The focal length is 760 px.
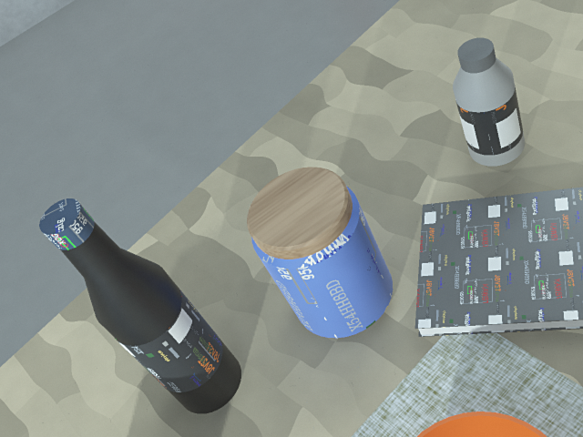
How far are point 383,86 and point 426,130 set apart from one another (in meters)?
0.094

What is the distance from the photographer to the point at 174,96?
2599 mm

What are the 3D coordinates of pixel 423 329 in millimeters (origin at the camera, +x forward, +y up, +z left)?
(608, -89, -106)

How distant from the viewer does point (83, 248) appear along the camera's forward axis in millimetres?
504

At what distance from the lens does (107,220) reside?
2.305 m

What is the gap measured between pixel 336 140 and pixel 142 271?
1.059 ft

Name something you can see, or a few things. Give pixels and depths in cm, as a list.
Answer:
- bottle (146,311): 54.2 cm
- jar (321,251): 56.0 cm
- book (543,262): 60.3 cm

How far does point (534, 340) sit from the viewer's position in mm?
579

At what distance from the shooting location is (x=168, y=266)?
2.524 ft

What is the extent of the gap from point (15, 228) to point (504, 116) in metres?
2.078

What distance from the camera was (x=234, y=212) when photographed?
78.5cm

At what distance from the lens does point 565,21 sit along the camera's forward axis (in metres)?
0.793

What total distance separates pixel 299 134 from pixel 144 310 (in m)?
0.345

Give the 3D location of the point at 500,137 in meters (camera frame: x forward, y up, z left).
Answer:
(0.674, 0.072, -0.187)

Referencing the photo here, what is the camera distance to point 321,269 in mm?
566
